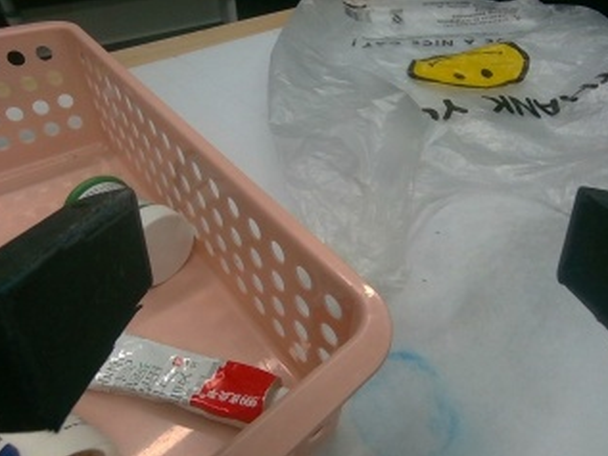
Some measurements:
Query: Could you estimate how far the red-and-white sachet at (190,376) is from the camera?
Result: 17.2 cm
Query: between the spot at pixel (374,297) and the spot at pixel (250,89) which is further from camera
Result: The spot at pixel (250,89)
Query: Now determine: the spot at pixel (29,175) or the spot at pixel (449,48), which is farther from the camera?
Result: The spot at pixel (449,48)
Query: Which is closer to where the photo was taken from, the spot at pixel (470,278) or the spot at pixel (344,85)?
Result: The spot at pixel (470,278)
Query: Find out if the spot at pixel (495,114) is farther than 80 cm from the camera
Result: Nope
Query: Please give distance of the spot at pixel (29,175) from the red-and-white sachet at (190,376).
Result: 20.3 cm
